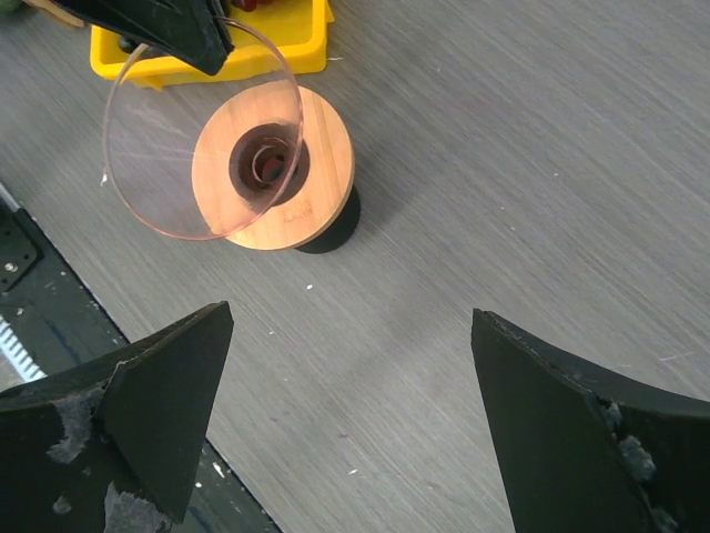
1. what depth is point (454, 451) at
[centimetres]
From where the picture was taken, point (454, 451) is about 40.7cm away.
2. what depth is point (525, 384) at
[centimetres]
From where the picture was taken, point (525, 384) is about 10.3cm away.
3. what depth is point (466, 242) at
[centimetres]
From where the picture was taken, point (466, 242) is about 41.7cm away.
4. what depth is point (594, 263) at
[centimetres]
From where the picture was taken, point (594, 263) is about 39.5cm away.
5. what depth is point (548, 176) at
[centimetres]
From where the picture was taken, point (548, 176) is about 40.7cm away.
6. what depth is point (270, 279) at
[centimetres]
From where the picture was taken, point (270, 279) is about 45.2cm away.
